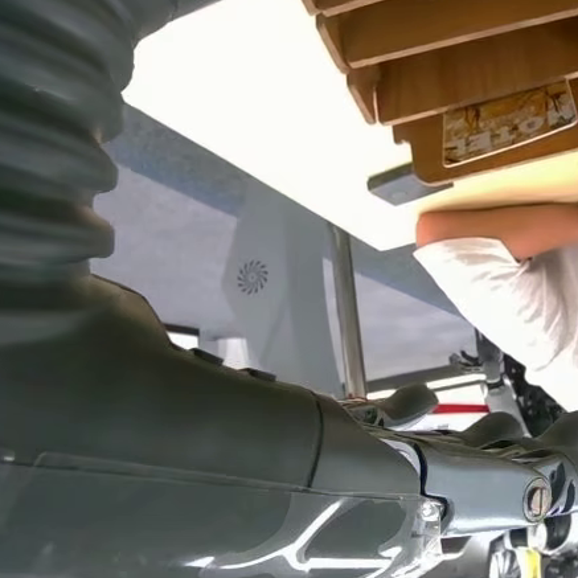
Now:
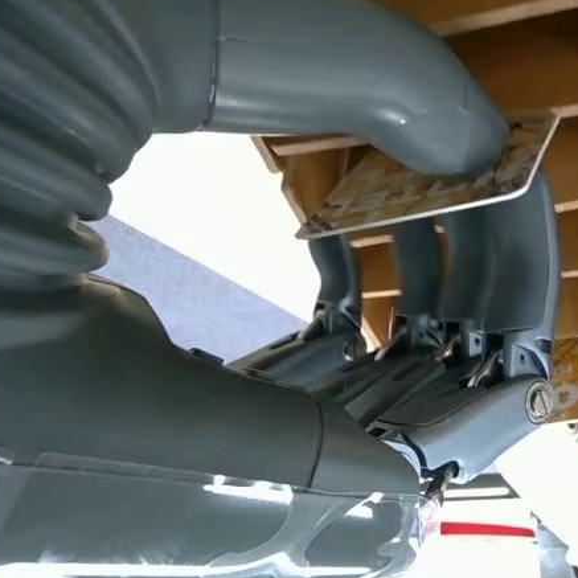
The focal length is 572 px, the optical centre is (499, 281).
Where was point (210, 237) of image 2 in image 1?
[162, 84]
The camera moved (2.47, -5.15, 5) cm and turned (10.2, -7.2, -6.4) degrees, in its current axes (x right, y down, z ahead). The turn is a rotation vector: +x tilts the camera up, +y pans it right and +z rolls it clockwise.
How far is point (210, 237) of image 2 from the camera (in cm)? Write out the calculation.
Match in image 1: (162, 84)
Lens distortion: small
Corrected for the turn = (162, 84) rotated by (-10.2, 7.2, 6.4) degrees = (281, 172)
Shift in x = 281 − 210 = 71 px
Pixels from centre = 281 − 499 = -218 px
Depth = (focal length × move right − pixels from centre × move ahead) / shift = (572 × 2.47 − (-218) × 5) / 71 = (1412.84 − (-1090)) / 71 = 2502.84 / 71 = 35.3 cm
